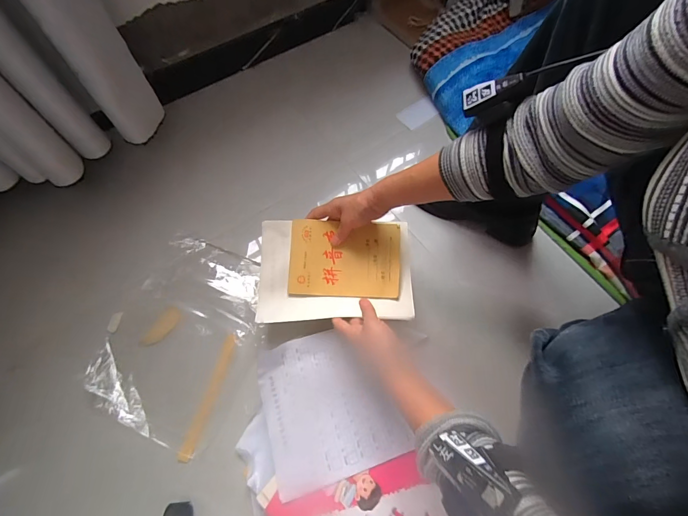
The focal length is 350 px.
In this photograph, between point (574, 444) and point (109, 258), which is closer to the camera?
point (574, 444)

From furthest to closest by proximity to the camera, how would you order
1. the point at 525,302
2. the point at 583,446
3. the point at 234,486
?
the point at 525,302, the point at 234,486, the point at 583,446

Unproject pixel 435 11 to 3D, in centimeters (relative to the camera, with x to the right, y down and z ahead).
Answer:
(25.4, -68.1, 96.1)

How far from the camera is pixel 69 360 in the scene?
1.937 ft

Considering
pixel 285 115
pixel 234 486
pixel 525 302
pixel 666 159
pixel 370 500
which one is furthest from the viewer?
pixel 285 115

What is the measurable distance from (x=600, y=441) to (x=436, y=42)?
2.867 feet

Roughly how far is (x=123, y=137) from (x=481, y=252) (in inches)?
29.08

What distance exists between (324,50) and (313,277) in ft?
2.225

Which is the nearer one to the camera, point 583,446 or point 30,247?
point 583,446

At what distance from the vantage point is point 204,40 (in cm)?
81.9

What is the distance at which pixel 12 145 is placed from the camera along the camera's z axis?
0.569 metres

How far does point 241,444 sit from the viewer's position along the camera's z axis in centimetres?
52.5

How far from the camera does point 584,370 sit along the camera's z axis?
10.62 inches

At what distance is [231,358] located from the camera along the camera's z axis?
23.55 inches

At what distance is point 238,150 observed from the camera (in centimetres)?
79.7

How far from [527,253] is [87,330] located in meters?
0.827

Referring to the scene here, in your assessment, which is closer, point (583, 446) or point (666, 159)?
point (583, 446)

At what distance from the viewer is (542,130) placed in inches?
12.97

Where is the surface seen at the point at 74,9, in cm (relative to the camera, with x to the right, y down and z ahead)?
(-39.5, -36.3, 50.8)

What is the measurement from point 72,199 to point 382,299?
610mm

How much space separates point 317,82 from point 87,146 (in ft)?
1.758

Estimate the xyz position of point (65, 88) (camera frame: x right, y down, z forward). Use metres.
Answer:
(-0.479, -0.291, 0.596)

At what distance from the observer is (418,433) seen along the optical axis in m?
0.358
